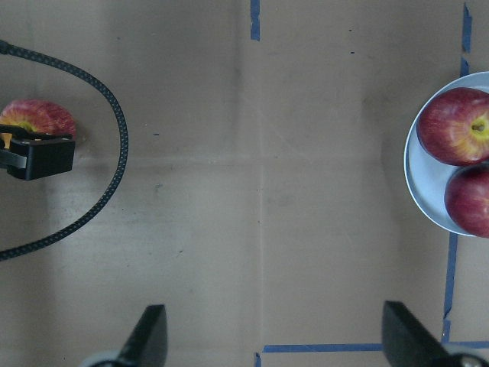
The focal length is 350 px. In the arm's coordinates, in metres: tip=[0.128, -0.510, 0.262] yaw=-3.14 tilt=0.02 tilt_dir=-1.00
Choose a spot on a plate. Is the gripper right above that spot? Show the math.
Plate: at (429, 175)
Spot straight below the gripper: (259, 215)
Offset right in the picture ~ 0.195 m
Offset up in the picture ~ 0.045 m
Picture right, in the arm's axes = (cos(yaw), sin(yaw)) = (cos(-3.14), sin(-3.14)) = (-1.000, -0.002)
Picture up, in the arm's axes = (-sin(yaw), cos(yaw)) = (0.002, -1.000)
Move = offset right * picture right + offset up * picture up = 0.195 * (-1.000, -0.002) + 0.045 * (0.002, -1.000) = (-0.195, -0.045) m
Goal = tip + move = (0.128, -0.510) + (-0.195, -0.045) = (-0.067, -0.555) m
Length of the move = sqrt((-0.195)**2 + (-0.045)**2) = 0.200 m
Lined up (within 0.02 m)? 0.200 >= 0.02, so no
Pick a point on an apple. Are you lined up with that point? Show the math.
Apple: at (452, 126)
Spot straight below the gripper: (259, 215)
Offset right in the picture ~ 0.185 m
Offset up in the picture ~ 0.096 m
Picture right, in the arm's axes = (cos(yaw), sin(yaw)) = (cos(-3.14), sin(-3.14)) = (-1.000, -0.002)
Picture up, in the arm's axes = (-sin(yaw), cos(yaw)) = (0.002, -1.000)
Move = offset right * picture right + offset up * picture up = 0.185 * (-1.000, -0.002) + 0.096 * (0.002, -1.000) = (-0.185, -0.096) m
Goal = tip + move = (0.128, -0.510) + (-0.185, -0.096) = (-0.057, -0.606) m
Length of the move = sqrt((-0.185)**2 + (-0.096)**2) = 0.208 m
Lined up (within 0.02 m)? 0.208 >= 0.02, so no
